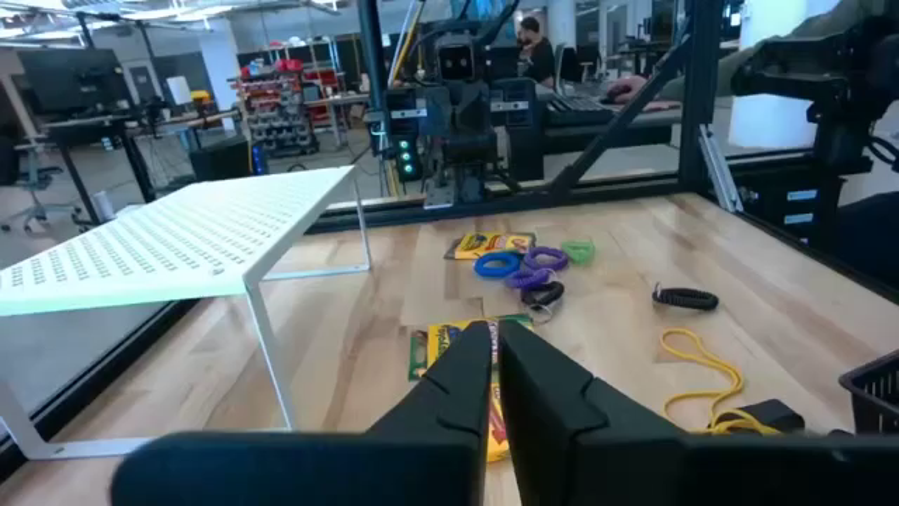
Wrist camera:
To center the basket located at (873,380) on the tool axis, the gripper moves 0.23 meters right and 0.10 meters down.
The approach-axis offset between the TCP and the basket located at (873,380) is 0.12 meters.
